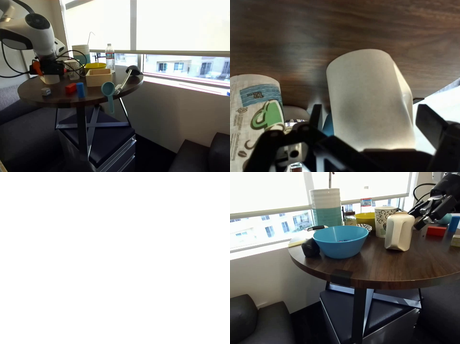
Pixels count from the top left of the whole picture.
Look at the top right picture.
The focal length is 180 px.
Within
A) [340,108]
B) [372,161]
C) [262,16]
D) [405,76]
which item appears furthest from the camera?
[405,76]

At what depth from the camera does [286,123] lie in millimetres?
247

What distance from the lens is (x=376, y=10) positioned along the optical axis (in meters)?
0.136

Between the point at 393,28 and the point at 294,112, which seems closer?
the point at 393,28

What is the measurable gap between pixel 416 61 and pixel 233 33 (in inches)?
7.79

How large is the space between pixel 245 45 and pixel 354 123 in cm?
11.7

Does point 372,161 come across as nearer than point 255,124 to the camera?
Yes

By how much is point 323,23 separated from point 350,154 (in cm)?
10.1

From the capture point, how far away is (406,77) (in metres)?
0.264

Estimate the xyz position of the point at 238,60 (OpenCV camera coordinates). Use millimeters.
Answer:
(-102, -24, 163)

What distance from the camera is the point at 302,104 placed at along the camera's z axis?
296 mm

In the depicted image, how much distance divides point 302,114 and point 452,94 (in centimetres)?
148.9

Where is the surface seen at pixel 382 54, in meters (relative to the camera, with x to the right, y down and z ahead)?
(0.039, -0.033, 0.186)

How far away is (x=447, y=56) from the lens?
223mm

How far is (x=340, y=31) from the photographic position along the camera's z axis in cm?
15.1

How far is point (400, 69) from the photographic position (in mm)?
236

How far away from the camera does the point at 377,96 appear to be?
0.531ft

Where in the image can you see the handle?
[407,98]
